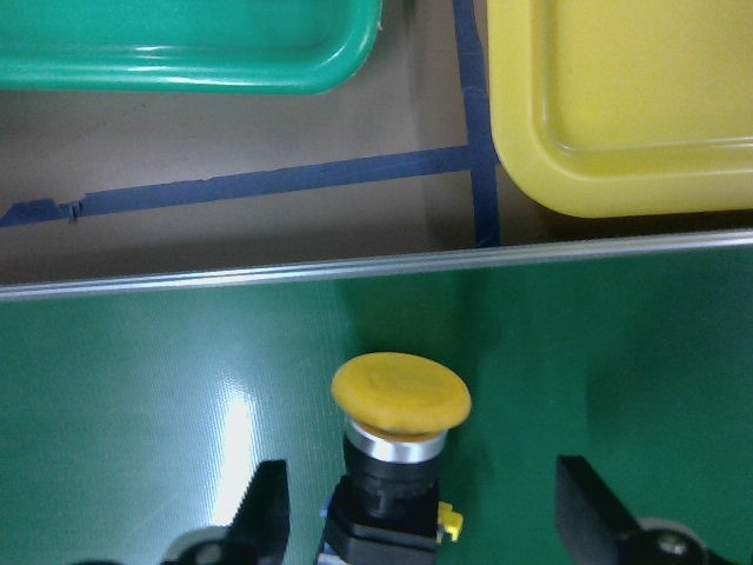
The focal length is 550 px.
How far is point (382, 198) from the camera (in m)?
0.230
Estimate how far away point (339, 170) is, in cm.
23.0
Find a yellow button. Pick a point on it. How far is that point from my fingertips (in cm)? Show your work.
Where the fingertips would meet: at (419, 479), depth ≈ 16.0 cm
Yellow button: at (393, 393), depth ≈ 15.4 cm
Forward = object depth − fingertip depth = 15.4 − 16.0 = -0.6 cm
Right of the fingertips ≈ -0.8 cm
Down from the fingertips ≈ -2.6 cm
Straight-line distance = √(forward² + right² + down²) = √((-0.6)² + (-0.8)² + (-2.6)²) = 2.8 cm
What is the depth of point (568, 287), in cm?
15.9
